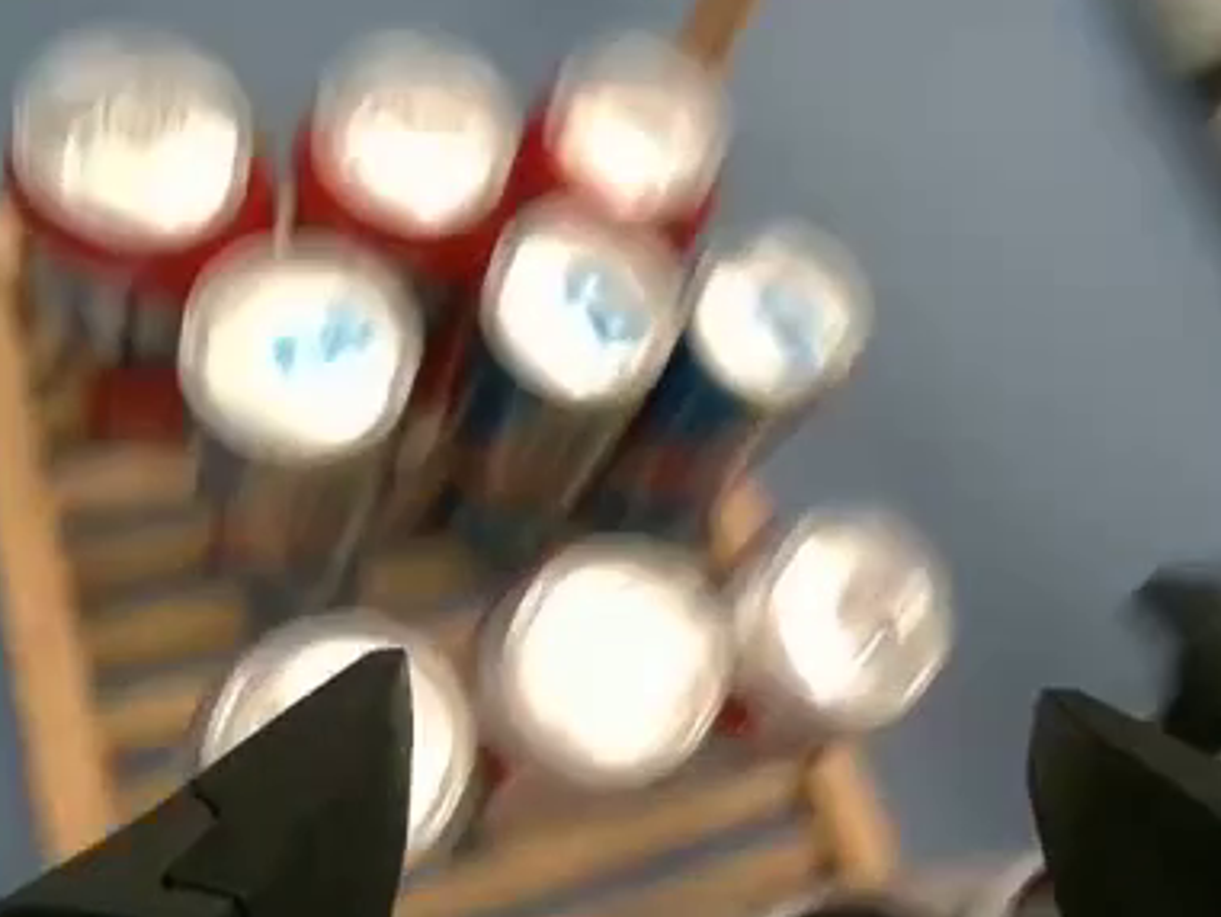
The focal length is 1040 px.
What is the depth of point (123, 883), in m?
0.06
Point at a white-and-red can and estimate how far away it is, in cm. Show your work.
Pixel: (626, 136)
Edge pixels: (544, 104), (721, 160)
Size in pixels = √((721 - 544)² + (160 - 104)²) = 186 px
Real size ≈ 5.2 cm
Distance = focal length · real size / size in pixels = 1040 · 5.2 / 186 = 29.1 cm
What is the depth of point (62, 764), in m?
0.29
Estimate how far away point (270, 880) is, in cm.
6.4
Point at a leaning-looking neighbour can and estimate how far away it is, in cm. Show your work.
Pixel: (299, 331)
Edge pixels: (179, 386), (392, 447)
Size in pixels = √((392 - 179)² + (447 - 386)²) = 222 px
Real size ≈ 4.7 cm
Distance = focal length · real size / size in pixels = 1040 · 4.7 / 222 = 22.0 cm
